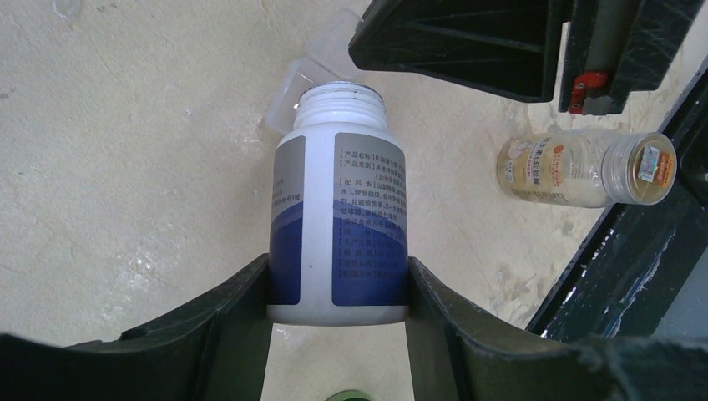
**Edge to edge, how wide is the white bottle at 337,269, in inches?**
1.8 inches

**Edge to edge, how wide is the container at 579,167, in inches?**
1.8 inches

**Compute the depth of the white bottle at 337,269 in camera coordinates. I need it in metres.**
0.108 metres

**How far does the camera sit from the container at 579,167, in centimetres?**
21.2 centimetres

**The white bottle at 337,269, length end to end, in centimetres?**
8.4 centimetres

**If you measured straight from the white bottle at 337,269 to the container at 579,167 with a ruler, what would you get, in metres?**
0.177 metres

